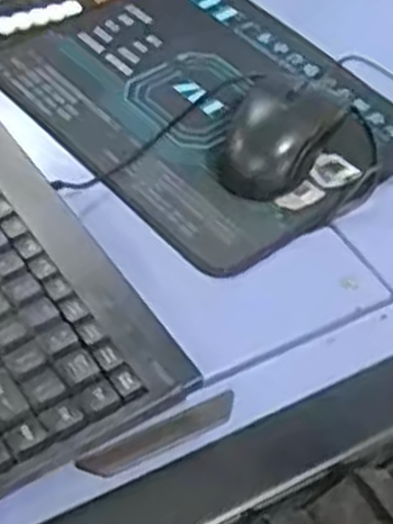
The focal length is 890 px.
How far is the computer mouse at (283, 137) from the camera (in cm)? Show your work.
Opposite edges: (316, 81), (237, 196)
Real size ≈ 9.0 cm
Size in the image = sqrt((316 - 237)^2 + (196 - 81)^2) = 140 px
Depth = focal length * real size / size in the image = 890 * 9.0 / 140 = 57.2 cm
